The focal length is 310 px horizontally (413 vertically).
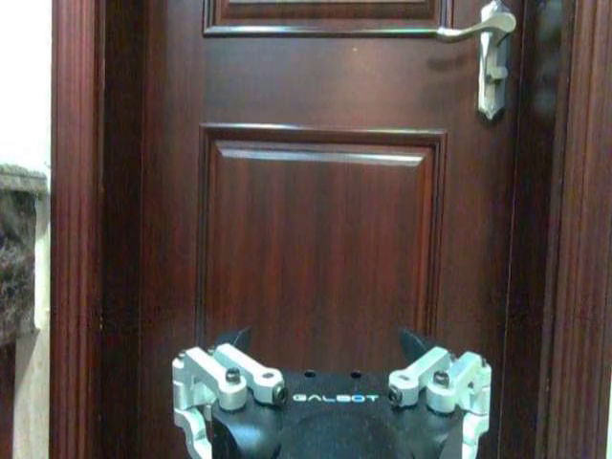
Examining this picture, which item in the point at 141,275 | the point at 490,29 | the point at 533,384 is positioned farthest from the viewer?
the point at 141,275

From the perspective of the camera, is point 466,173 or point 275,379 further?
point 466,173

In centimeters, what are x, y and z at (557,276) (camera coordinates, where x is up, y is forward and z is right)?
(-4.5, 41.7, 33.6)

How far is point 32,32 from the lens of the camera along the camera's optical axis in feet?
1.620

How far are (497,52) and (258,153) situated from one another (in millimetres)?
423

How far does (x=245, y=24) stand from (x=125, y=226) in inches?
13.80

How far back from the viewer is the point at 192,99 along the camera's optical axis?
1.893ft

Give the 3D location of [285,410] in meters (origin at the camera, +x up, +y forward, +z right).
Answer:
(-0.050, 0.115, -0.010)

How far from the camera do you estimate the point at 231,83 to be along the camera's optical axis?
22.43 inches

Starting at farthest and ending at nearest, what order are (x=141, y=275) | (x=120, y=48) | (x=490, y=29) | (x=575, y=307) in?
(x=141, y=275) → (x=120, y=48) → (x=490, y=29) → (x=575, y=307)

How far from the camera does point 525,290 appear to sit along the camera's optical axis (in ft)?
1.555

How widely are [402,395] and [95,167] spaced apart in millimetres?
545

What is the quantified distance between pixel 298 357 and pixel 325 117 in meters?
0.331

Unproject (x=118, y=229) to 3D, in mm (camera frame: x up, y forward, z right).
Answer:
(3, 533, -337)

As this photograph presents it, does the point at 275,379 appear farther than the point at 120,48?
No

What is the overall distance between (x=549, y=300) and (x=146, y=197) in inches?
26.65

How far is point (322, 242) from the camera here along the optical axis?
1.832ft

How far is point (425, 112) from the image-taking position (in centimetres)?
53.5

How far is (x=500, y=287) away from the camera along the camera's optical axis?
524 mm

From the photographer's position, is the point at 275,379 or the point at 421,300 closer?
the point at 275,379

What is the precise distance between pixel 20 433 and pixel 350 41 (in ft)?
2.453

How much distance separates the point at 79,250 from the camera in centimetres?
48.2

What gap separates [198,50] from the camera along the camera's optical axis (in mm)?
575
